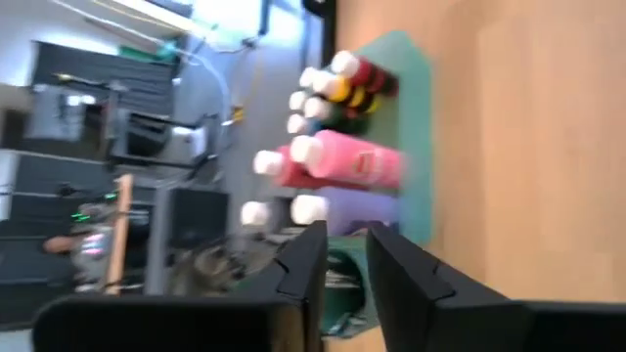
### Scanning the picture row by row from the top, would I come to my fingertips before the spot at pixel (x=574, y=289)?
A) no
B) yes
B)

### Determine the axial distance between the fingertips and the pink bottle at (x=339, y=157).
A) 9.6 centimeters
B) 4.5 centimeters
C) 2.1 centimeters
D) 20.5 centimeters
D)

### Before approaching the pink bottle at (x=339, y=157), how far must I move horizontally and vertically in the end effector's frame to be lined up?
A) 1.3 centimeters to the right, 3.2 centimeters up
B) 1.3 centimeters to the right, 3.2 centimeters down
B)

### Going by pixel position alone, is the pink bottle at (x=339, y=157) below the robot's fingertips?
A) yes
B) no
B)

